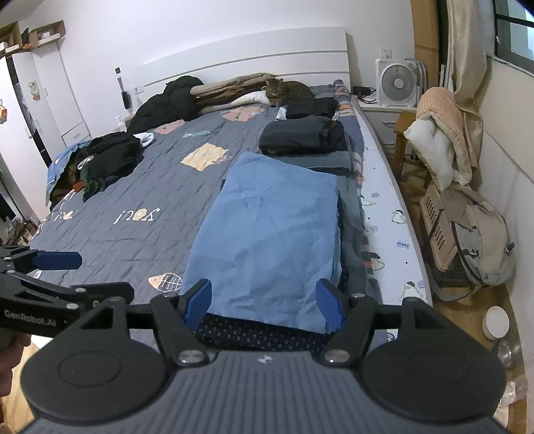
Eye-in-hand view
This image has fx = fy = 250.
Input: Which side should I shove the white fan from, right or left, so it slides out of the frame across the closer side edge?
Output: left
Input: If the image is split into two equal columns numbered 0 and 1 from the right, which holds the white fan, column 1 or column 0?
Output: column 0
